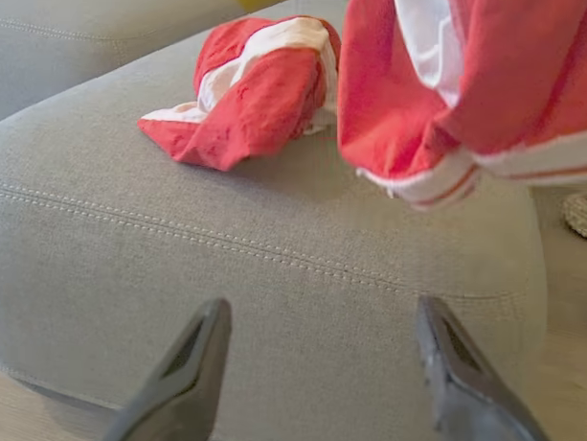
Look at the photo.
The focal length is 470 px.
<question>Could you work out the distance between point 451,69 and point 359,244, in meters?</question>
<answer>approx. 0.190 m</answer>
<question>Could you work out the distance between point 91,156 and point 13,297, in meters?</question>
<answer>approx. 0.144 m</answer>
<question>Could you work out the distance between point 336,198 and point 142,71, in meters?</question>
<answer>approx. 0.327 m</answer>
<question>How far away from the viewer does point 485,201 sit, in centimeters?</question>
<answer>approx. 40.7 cm</answer>
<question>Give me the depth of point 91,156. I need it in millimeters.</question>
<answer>approx. 419 mm</answer>
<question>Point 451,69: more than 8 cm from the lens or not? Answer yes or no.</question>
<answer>yes</answer>
